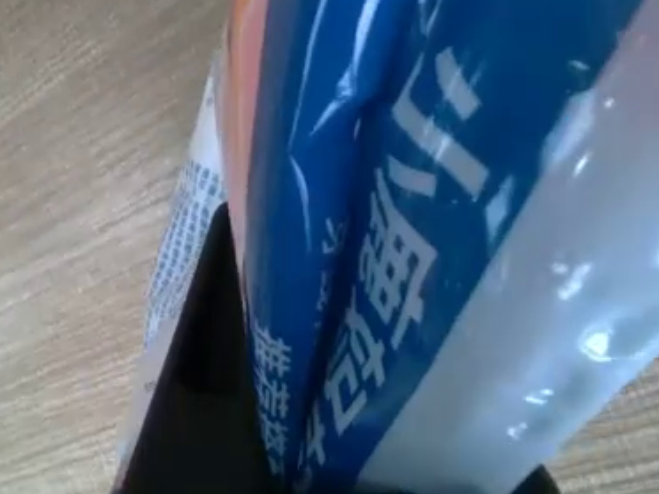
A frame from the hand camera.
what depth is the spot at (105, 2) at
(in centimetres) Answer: I'd say 18.8 cm.
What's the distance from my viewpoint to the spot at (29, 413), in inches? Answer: It's 8.3 in away.
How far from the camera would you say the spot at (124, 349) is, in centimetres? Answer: I'd say 19.9 cm.
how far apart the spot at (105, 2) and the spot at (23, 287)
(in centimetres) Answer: I'd say 10.9 cm.
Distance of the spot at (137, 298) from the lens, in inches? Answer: That's 7.7 in.
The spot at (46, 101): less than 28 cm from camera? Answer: Yes.
